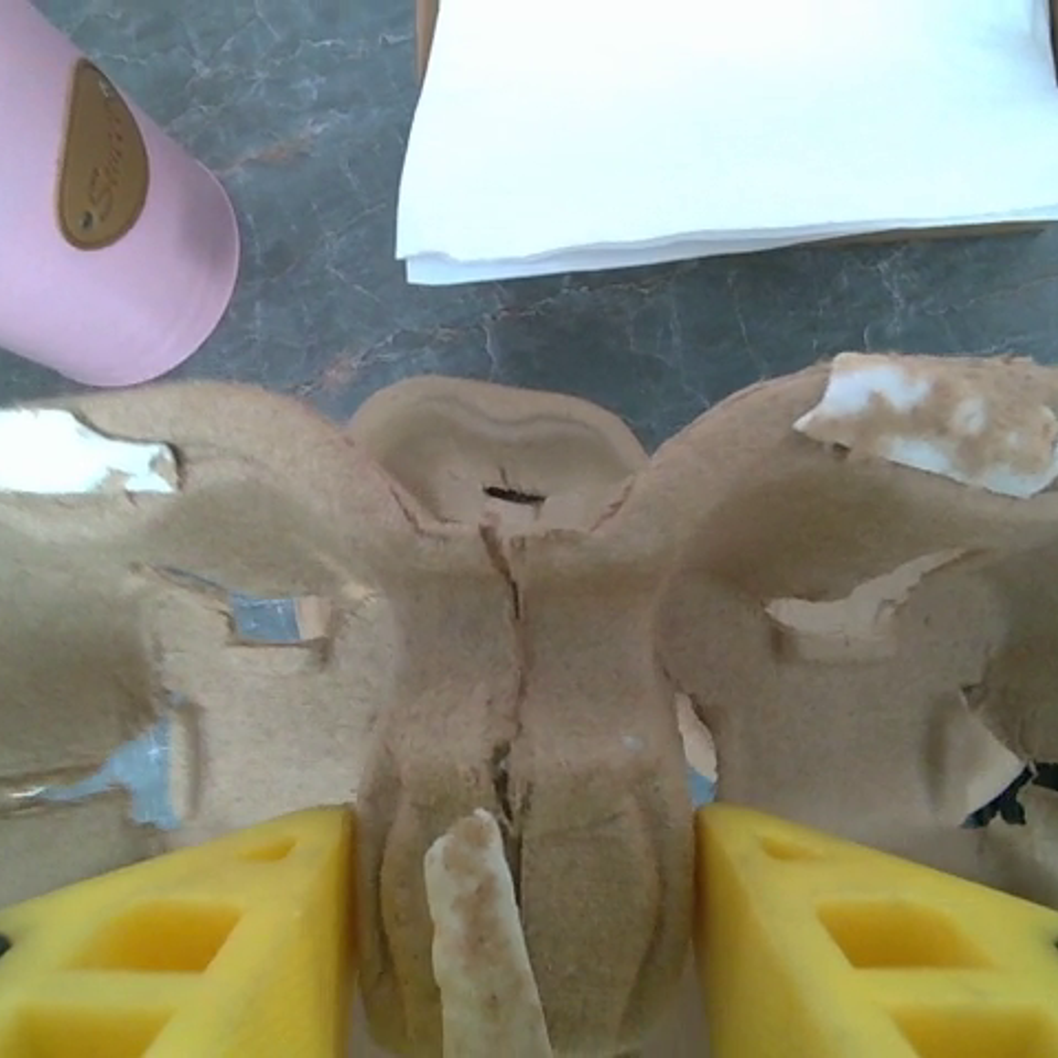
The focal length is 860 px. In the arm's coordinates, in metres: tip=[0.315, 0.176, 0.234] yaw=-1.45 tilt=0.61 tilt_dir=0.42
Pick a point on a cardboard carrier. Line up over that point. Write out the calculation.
Cardboard carrier: pixel (904, 594)
Spot straight below the gripper: (528, 846)
Error right in the image ≈ 0.045 m
Error up in the image ≈ 0.028 m
Image right, in the arm's axes = (cos(yaw), sin(yaw)) = (cos(-1.45), sin(-1.45)) = (0.121, -0.993)
Image up, in the arm's axes = (-sin(yaw), cos(yaw)) = (0.993, 0.121)
Move = error right · image right + error up · image up = 0.045 · (0.121, -0.993) + 0.028 · (0.993, 0.121) = (0.033, -0.041) m
Goal = tip + move = (0.315, 0.176) + (0.033, -0.041) = (0.348, 0.135) m
Length of the move = √(0.033² + (-0.041)²) = 0.053 m
Lined up before moving (within 0.02 m)? 0.053 ≥ 0.02, so no
